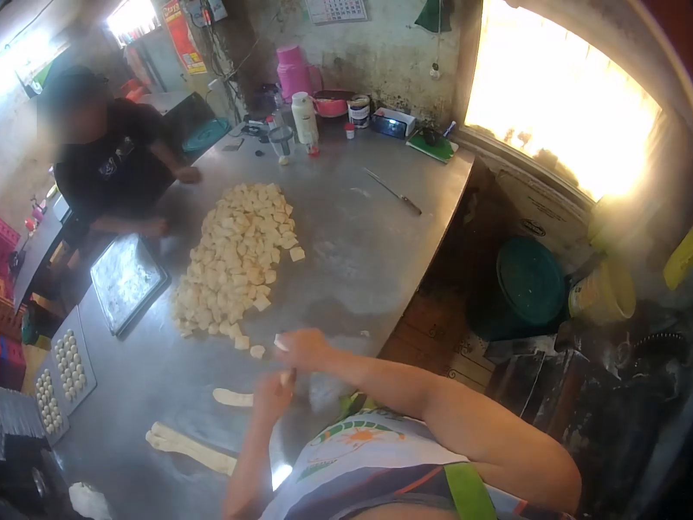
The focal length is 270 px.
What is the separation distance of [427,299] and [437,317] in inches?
4.63

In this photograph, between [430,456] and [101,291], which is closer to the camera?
[430,456]

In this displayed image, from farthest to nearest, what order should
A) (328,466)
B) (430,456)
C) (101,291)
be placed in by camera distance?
(101,291) > (328,466) > (430,456)

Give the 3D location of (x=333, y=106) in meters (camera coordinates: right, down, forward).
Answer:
(-0.042, -0.695, 1.068)

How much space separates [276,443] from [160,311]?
59.5cm

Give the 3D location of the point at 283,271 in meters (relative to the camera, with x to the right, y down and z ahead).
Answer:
(-0.192, 0.036, 0.803)

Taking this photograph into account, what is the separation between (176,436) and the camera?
1.748 feet

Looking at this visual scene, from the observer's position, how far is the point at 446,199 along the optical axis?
91.5 centimetres

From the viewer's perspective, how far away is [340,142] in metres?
1.09

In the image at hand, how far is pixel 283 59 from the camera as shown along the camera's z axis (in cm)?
91.5

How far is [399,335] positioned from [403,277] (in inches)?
31.64

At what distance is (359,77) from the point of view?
1.02 meters

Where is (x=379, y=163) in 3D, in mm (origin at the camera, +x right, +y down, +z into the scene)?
(140, -391, 1028)

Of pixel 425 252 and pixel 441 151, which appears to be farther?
pixel 441 151

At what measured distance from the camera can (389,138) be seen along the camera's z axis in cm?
110.5

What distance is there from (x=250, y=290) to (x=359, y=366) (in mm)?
439

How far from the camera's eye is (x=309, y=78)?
3.359ft

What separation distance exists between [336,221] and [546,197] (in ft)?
3.19

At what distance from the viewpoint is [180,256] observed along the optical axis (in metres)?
0.86

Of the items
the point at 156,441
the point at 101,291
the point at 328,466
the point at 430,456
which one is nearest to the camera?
the point at 430,456

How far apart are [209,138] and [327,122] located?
1.24 m

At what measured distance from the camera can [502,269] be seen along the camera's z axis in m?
1.15
